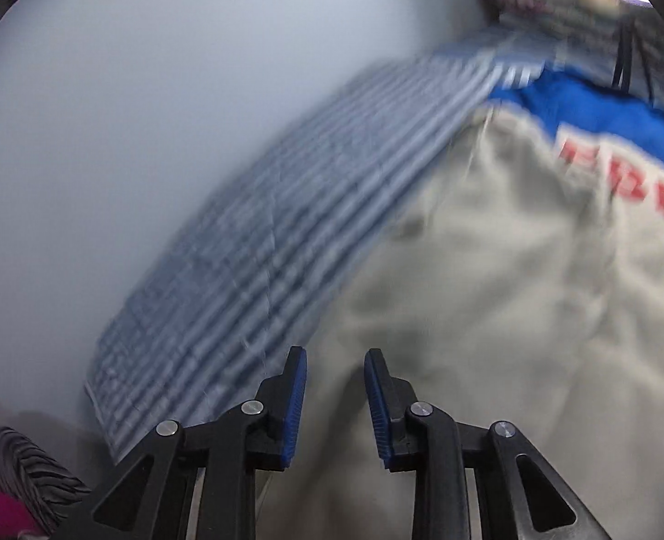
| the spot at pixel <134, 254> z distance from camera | 32.5 centimeters |
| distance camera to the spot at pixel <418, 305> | 12.6 centimeters |
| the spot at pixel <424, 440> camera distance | 6.5 centimeters |
